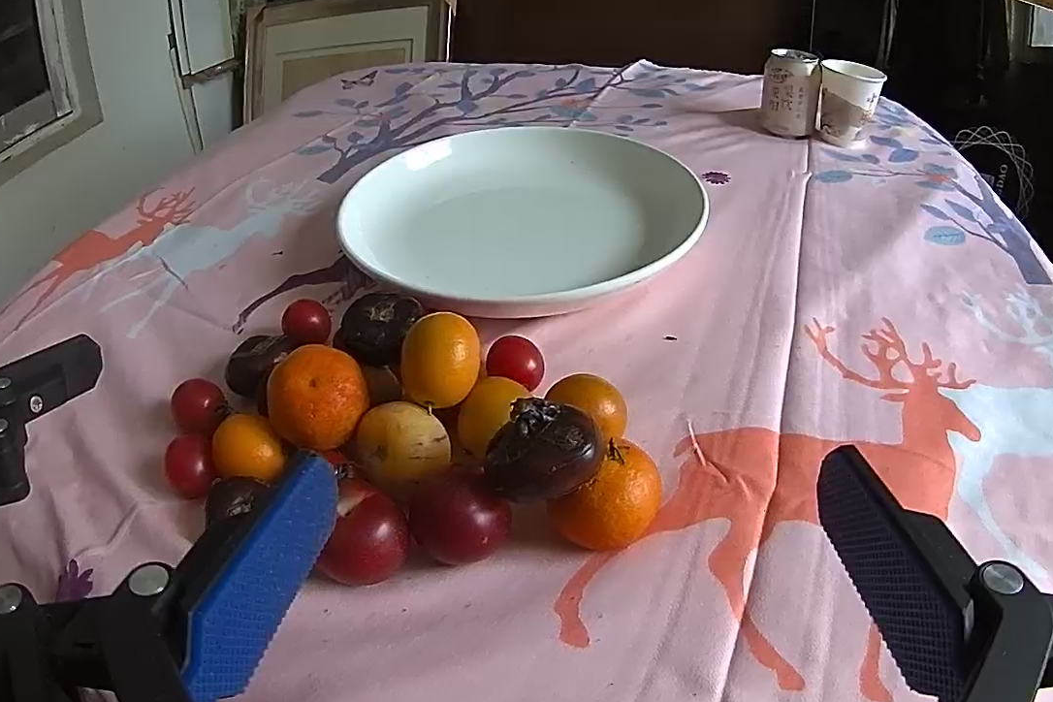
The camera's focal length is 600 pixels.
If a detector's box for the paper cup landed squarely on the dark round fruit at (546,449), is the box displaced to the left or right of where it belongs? left
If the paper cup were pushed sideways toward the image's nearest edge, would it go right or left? right
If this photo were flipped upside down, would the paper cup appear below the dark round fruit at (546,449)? yes
